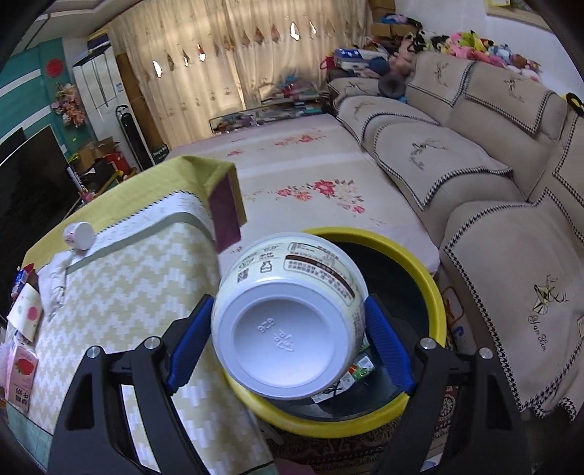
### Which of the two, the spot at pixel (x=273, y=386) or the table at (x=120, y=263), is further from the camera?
the table at (x=120, y=263)

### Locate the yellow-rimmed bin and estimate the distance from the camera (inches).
(x=434, y=292), 8 inches

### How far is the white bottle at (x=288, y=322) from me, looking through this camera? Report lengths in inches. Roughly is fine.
approx. 3 inches

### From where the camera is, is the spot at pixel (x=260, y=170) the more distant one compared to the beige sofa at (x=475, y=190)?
yes

